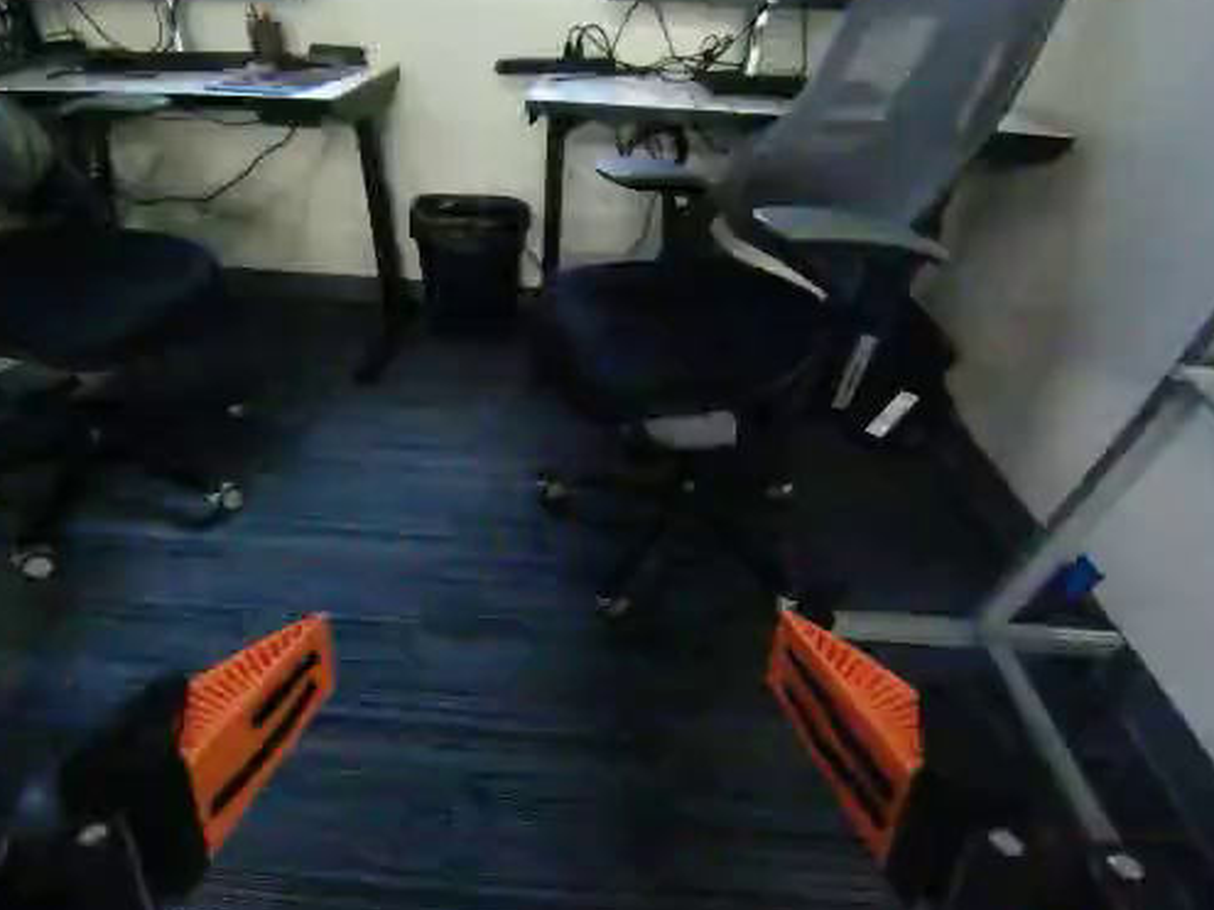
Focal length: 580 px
Width across the small black plastic waste bin, please. Answer: 320mm.
Which is closest to the camera between the desk and the matching high-backed chair? Answer: The matching high-backed chair.
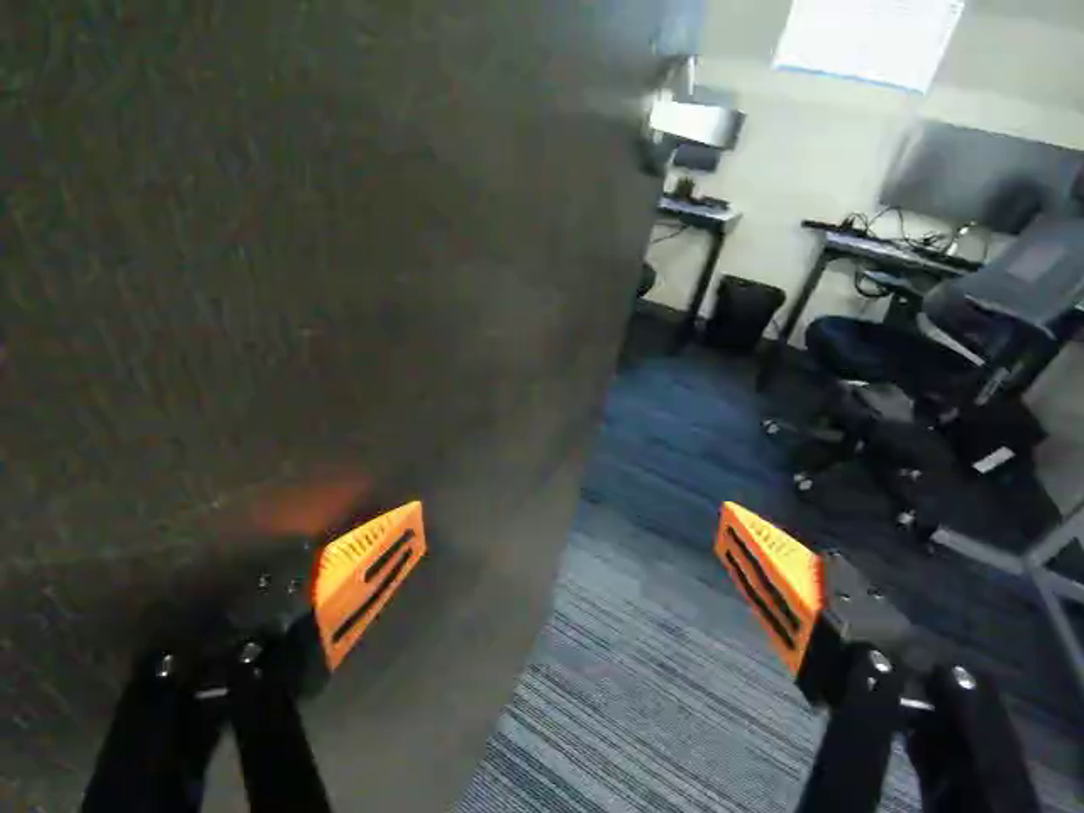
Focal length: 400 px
Width across the bin, please. Answer: 328mm.
Which is closest to the camera between the bin and the office chair? Answer: The office chair.
